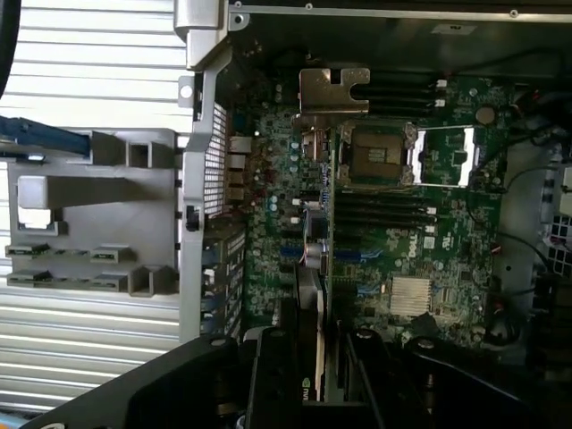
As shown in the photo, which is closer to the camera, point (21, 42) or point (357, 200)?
point (357, 200)

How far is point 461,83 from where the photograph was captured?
1.244 feet

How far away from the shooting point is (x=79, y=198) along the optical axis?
352 mm

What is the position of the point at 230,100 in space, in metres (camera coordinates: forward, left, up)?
(0.368, 0.058, 0.124)

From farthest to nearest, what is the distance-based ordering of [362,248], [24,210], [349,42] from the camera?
1. [24,210]
2. [362,248]
3. [349,42]

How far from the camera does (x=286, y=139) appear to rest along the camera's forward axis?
40.0 cm

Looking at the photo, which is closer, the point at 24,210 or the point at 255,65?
the point at 255,65

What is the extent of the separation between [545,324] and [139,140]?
480mm

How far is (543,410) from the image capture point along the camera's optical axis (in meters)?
0.074

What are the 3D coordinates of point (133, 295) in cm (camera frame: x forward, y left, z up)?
(40.8, 17.7, -9.0)

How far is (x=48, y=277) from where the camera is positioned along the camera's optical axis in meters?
0.450

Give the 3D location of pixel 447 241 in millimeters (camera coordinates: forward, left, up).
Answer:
(397, -183, -26)

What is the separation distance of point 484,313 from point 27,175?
58.2cm

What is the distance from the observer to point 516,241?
0.402 meters

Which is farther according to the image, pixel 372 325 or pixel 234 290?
pixel 372 325

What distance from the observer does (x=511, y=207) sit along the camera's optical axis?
1.310ft

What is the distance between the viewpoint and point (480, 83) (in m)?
0.378

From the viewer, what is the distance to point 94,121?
0.438 m

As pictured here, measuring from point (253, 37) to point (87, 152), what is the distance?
0.235 meters

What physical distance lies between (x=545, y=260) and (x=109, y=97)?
53.9 cm

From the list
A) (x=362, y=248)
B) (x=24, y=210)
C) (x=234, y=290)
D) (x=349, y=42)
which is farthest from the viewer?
(x=24, y=210)

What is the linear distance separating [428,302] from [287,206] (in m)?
0.196

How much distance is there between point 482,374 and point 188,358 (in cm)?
7.7
